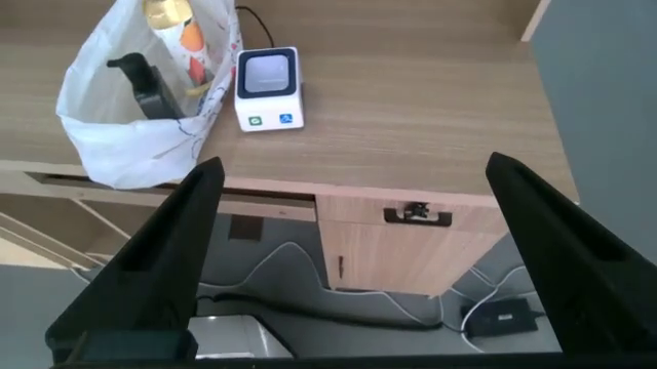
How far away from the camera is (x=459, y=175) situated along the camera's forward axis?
470 millimetres

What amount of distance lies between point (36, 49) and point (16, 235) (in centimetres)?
55.7

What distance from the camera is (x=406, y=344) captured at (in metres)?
1.01

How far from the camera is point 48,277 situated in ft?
3.47

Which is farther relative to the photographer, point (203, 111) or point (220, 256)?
point (220, 256)

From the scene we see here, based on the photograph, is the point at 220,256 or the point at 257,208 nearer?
the point at 257,208

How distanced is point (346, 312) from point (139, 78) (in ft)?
2.92

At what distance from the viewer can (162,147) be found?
0.45 metres

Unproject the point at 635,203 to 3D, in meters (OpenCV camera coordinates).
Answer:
(1.062, 0.072, 1.154)

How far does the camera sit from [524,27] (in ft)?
2.00

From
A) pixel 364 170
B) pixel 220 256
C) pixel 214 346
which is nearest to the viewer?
pixel 364 170

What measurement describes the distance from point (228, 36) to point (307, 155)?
269 mm

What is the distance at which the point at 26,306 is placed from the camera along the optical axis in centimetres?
101.0

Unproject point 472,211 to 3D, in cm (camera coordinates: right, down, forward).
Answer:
(22.0, 4.4, 51.1)

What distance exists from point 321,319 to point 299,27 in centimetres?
84.5

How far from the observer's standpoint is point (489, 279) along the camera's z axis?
1.07 m

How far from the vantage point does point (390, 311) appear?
106.3 centimetres
